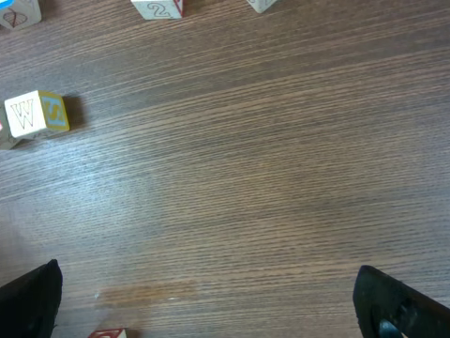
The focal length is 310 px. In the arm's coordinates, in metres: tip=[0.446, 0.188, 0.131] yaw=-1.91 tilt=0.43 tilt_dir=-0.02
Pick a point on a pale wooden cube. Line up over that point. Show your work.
Pale wooden cube: at (16, 14)
Spot straight below the gripper: (235, 210)
Offset right in the image ~ -0.173 m
Offset up in the image ~ 0.153 m
Image right, in the arm's axes = (cos(yaw), sin(yaw)) = (cos(-1.91), sin(-1.91)) = (-0.333, -0.943)
Image up, in the arm's axes = (-sin(yaw), cos(yaw)) = (0.943, -0.333)
Move = offset right * image right + offset up * image up = -0.173 * (-0.333, -0.943) + 0.153 * (0.943, -0.333) = (0.202, 0.112) m
Target = tip + move = (0.446, 0.188) + (0.202, 0.112) = (0.648, 0.300) m
Length of the move = sqrt(0.202**2 + 0.112**2) = 0.231 m
Lined up before moving (within 0.02 m)? 0.231 >= 0.02, so no
